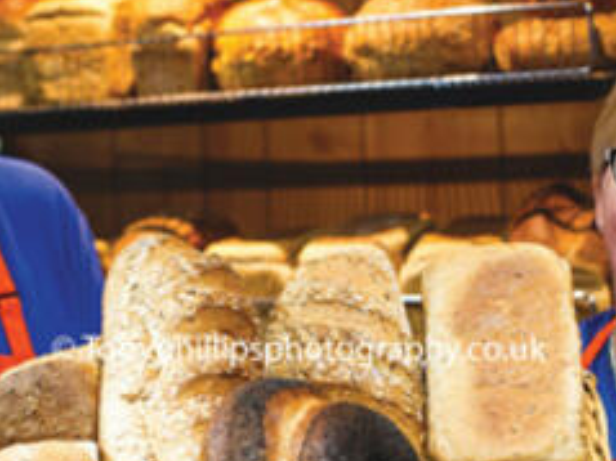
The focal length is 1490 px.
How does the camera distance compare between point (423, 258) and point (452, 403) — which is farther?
point (423, 258)

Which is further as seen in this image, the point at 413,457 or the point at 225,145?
the point at 225,145

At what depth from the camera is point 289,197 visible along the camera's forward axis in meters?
3.86

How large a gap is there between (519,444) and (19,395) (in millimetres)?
440

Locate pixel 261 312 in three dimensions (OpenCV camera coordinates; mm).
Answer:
(-48, 85, 1533)

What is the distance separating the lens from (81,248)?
2.00 m

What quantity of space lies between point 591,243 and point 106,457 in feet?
6.31

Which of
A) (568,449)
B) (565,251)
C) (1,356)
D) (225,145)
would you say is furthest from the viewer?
(225,145)

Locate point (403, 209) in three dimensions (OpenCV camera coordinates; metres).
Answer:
(0.24, -0.05, 3.72)

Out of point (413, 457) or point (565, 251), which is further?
point (565, 251)

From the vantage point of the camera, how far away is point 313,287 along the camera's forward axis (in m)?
1.46

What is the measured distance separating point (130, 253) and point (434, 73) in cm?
177

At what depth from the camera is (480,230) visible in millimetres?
3248

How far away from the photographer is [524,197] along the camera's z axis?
11.7 feet

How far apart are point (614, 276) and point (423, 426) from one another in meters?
0.43

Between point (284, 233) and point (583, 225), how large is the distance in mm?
756

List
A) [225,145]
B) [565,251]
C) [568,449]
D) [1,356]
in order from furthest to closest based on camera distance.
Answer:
1. [225,145]
2. [565,251]
3. [1,356]
4. [568,449]

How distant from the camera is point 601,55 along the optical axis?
2.97m

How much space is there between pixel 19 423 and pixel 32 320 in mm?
547

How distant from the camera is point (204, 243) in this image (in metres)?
3.51

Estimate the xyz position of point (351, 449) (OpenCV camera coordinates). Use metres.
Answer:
(0.04, 0.18, 1.20)

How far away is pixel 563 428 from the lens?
1257mm

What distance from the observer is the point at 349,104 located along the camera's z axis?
126 inches
